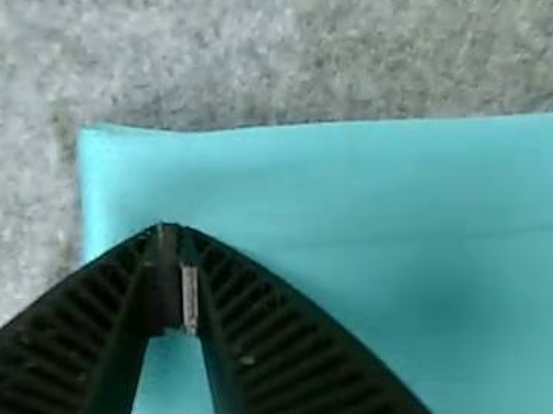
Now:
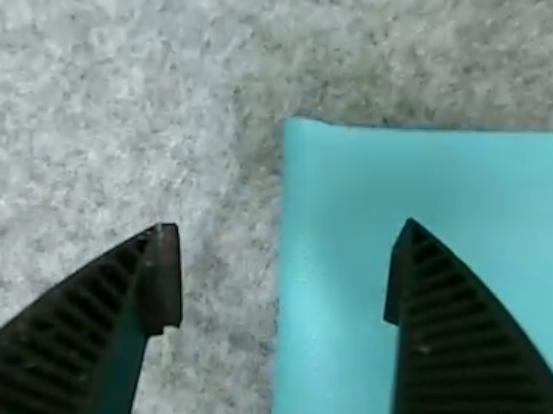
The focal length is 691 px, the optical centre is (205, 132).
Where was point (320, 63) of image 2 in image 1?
[147, 75]
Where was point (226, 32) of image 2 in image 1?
[31, 52]
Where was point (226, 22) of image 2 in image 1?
[28, 40]
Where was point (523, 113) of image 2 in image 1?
[393, 106]
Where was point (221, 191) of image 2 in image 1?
[60, 238]
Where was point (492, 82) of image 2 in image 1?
[351, 75]
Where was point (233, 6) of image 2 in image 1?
[34, 21]
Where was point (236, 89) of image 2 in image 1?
[55, 116]
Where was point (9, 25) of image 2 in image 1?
out of view
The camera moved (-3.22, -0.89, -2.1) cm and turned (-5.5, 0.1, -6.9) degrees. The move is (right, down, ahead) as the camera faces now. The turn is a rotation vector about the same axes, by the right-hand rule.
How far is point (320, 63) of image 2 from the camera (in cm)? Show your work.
Match in image 1: (147, 75)
Lens distortion: small
Without the rotation = (147, 75) rotated by (5.5, -0.1, 6.9) degrees = (156, 1)
Parallax in x = 156 - 320 = -164 px
Pixels from centre = 156 - 205 = -49 px
Depth = (focal length * move right - pixels from centre * move ahead) / parallax = (691 * (-3.22) - (-49) * (-2.1)) / (-164) = (-2225.02 - 102.9) / (-164) = -2327.92 / (-164) = 14.2 cm
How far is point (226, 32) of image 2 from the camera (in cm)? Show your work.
Match in image 1: (31, 52)
Lens distortion: small
Without the rotation = (31, 52) rotated by (5.5, -0.1, 6.9) degrees = (42, -37)
Parallax in x = 42 - 226 = -184 px
Pixels from centre = 42 - 205 = -163 px
Depth = (focal length * move right - pixels from centre * move ahead) / parallax = (691 * (-3.22) - (-163) * (-2.1)) / (-184) = (-2225.02 - 342.3) / (-184) = -2567.32 / (-184) = 14.0 cm
